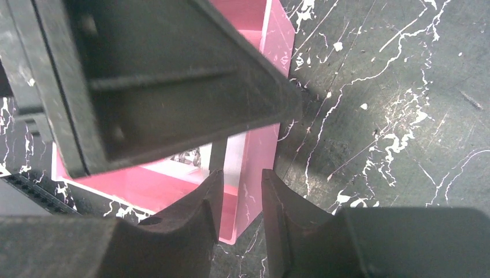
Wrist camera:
fingertip-to-pink holder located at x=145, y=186 distance - 123 millimetres
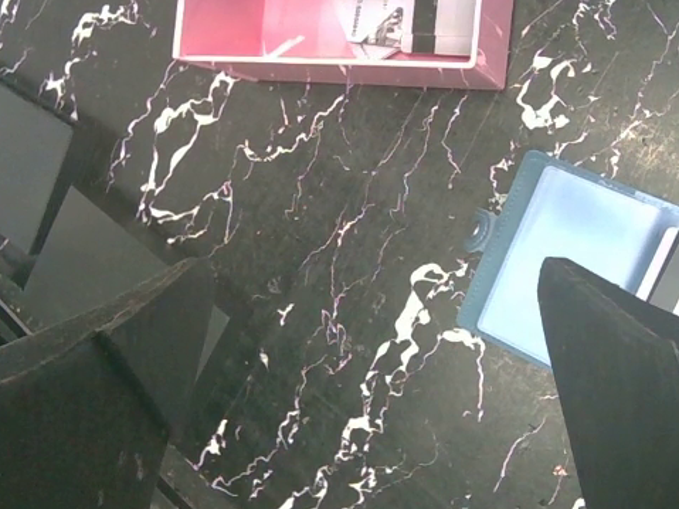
fingertip-to-blue case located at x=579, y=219 distance - 190 millimetres
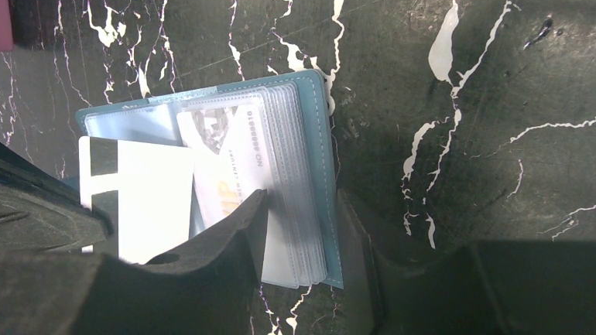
fingertip-to-blue case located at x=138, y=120 distance - 102 millimetres
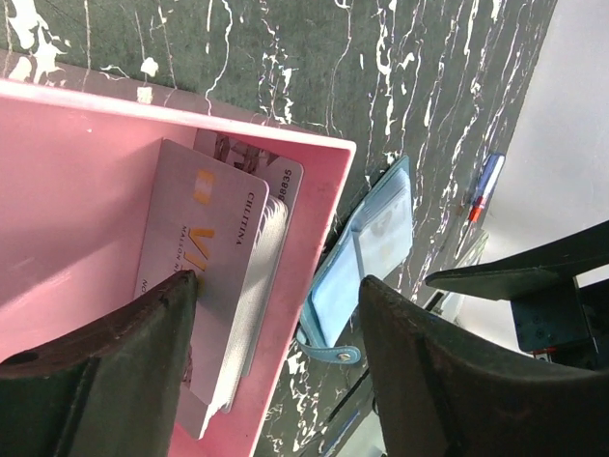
fingertip-to-blue case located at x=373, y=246 distance - 203 millimetres
